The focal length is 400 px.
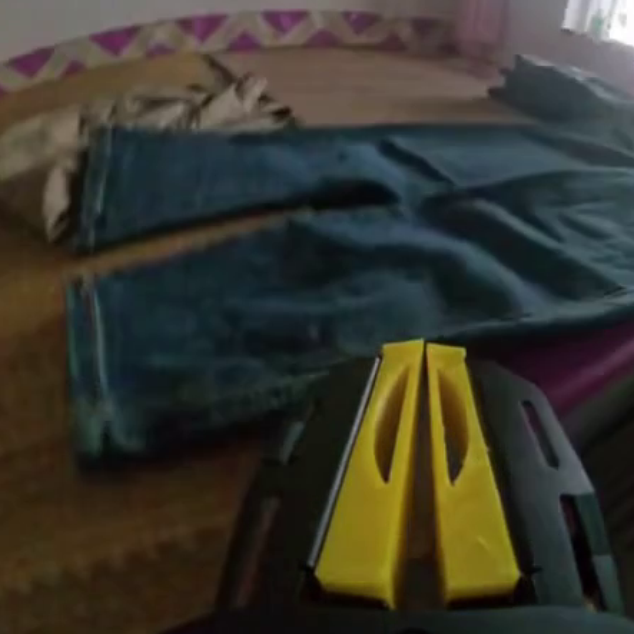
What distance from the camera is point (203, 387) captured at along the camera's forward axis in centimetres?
22.7

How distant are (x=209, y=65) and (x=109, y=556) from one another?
58.72 inches

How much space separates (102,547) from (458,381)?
0.605 ft

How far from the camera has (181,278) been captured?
301 mm

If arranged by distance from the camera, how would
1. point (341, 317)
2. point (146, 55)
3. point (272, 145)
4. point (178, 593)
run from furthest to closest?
1. point (146, 55)
2. point (272, 145)
3. point (341, 317)
4. point (178, 593)

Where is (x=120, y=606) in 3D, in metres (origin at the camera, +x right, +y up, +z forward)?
(-0.105, -0.134, 0.159)

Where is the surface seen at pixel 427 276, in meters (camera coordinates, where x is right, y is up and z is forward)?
(0.086, 0.032, 0.309)

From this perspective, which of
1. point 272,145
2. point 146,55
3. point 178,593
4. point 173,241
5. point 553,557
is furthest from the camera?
point 146,55

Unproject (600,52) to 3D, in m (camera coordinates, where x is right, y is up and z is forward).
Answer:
(1.137, 1.202, 1.242)

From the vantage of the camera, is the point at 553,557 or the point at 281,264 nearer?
the point at 553,557

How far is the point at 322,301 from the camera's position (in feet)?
0.93

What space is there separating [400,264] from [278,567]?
0.28m

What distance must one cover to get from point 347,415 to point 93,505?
16.7 cm

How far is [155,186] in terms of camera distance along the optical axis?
0.42 meters

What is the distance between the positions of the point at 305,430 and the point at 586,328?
27.7cm

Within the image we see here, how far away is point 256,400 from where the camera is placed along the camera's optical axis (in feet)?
0.71

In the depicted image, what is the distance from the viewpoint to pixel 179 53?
61.37 inches

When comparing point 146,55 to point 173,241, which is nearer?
point 173,241

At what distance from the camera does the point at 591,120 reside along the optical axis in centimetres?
70.8

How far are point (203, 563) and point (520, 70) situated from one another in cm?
111.4

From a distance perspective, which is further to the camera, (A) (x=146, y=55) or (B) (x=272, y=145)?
(A) (x=146, y=55)

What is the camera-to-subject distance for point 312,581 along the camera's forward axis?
0.202 feet

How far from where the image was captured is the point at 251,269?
31.5 cm
